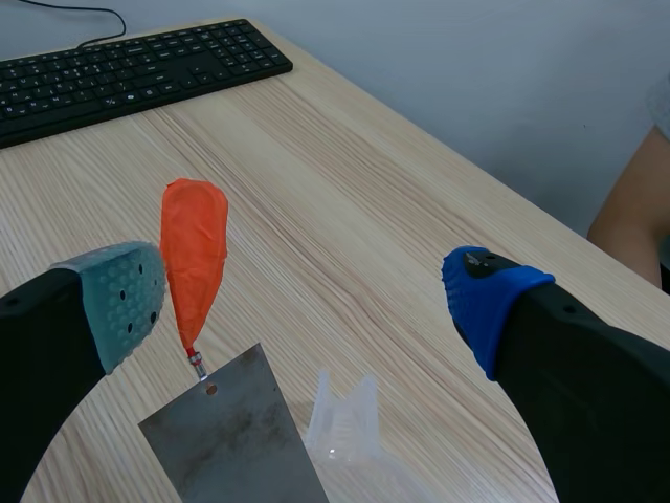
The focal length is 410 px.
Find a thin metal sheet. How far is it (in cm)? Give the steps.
Pixel: (229, 439)
Edges: (169, 477), (293, 422)
Apparent size = √((293 − 169)² + (477 − 422)²) = 136 px
Physical size ≈ 4.5 cm
Distance from the camera = focal length × physical size / apparent size = 410 × 4.5 / 136 = 13.6 cm
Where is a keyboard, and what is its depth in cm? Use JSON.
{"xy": [125, 69], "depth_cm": 42.8}
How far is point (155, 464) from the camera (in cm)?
21.8
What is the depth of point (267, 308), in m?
0.288
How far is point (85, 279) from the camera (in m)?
0.088
